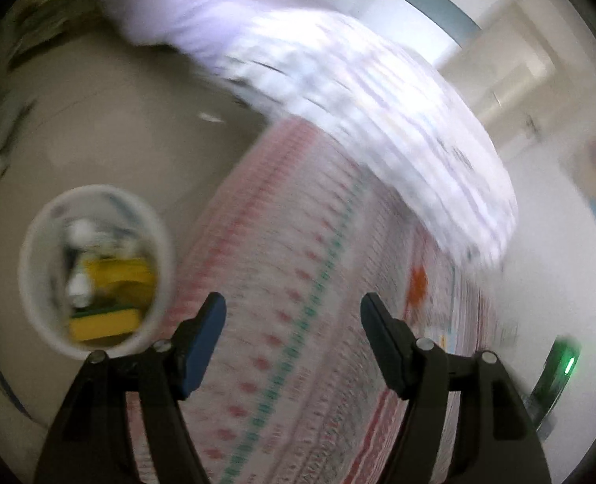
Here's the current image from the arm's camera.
<question>Need depth of pixel 268,110 from the camera.</question>
<answer>Roughly 44.9 cm.</answer>
<question>Need depth of pixel 241,168 from the camera.</question>
<answer>Roughly 28.6 cm.</answer>
<question>Need depth of the white bedding at 362,118 from the camera.</question>
<answer>Roughly 34.3 cm.</answer>
<question>Need depth of the patterned bed cover at 302,303 from the camera.</question>
<answer>Roughly 25.7 cm.</answer>
<question>Need depth of pixel 464,231 from the camera.</question>
<answer>Roughly 36.4 cm.</answer>
